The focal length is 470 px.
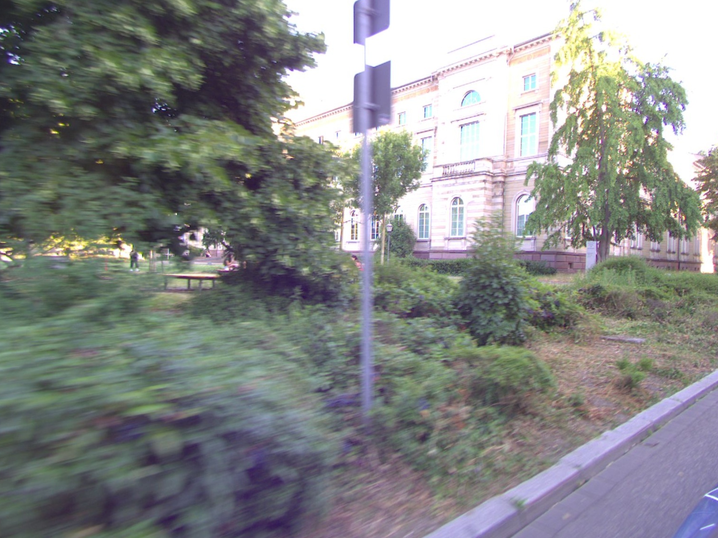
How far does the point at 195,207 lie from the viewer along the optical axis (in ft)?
17.4

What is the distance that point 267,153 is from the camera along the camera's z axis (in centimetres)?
634

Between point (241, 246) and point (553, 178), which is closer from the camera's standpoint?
point (241, 246)

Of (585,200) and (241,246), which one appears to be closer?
(241,246)

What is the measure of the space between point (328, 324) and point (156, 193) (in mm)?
2465

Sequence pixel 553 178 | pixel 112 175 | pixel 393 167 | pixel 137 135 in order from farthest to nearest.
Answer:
pixel 553 178, pixel 393 167, pixel 112 175, pixel 137 135

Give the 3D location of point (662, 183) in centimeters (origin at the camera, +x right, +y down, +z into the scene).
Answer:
(1639, -443, 2587)

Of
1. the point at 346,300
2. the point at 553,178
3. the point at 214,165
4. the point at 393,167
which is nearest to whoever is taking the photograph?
the point at 214,165

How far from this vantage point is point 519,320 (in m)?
8.52

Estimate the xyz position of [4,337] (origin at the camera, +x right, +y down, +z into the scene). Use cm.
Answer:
(-223, 41, 288)

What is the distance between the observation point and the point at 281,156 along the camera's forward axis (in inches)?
251

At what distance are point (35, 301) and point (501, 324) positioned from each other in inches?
217

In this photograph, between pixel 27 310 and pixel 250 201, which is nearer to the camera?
pixel 27 310

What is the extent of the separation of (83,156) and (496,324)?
211 inches

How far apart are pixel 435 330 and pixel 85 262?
204 inches

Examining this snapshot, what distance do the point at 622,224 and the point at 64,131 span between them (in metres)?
30.5

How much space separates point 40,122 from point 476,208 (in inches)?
1443

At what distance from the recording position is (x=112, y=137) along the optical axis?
4361mm

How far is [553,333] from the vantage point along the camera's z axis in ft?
27.4

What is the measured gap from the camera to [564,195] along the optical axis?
33348mm

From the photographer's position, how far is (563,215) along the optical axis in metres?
30.1

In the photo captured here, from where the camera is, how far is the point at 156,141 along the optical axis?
4315 mm

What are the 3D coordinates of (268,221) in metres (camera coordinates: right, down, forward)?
(-1.17, -0.59, 6.00)
